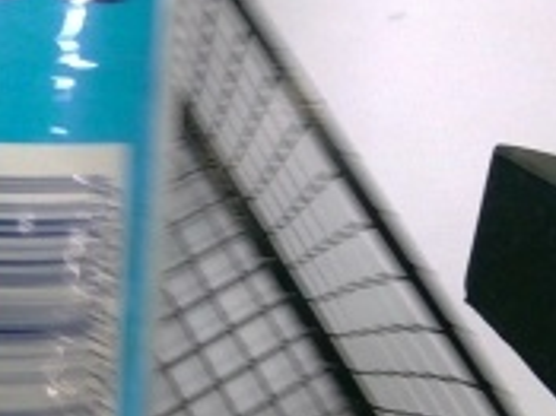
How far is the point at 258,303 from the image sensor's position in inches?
9.22

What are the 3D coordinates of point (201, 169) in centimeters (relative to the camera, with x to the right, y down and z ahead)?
(-2.7, -1.3, 23.8)

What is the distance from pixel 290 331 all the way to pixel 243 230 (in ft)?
0.122

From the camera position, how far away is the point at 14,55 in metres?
0.110

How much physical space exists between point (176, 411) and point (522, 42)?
179mm

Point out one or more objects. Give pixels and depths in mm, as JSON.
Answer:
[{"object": "blue can", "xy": [20, 131], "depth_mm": 111}]

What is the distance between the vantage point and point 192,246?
0.233 m

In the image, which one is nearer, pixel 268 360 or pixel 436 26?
pixel 268 360

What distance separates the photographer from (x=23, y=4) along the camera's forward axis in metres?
0.109

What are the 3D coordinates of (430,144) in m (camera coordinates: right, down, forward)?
(0.051, -0.022, 0.254)

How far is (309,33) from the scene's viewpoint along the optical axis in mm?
253

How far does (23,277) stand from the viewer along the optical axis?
4.47 inches

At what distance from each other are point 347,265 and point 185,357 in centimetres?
6.2

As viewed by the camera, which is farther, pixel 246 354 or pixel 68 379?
pixel 246 354

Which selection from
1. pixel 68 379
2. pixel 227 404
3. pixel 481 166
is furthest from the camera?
pixel 481 166

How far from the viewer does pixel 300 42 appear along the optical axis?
252mm

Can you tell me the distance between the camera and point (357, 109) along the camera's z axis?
9.88 inches

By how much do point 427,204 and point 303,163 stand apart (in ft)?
0.144
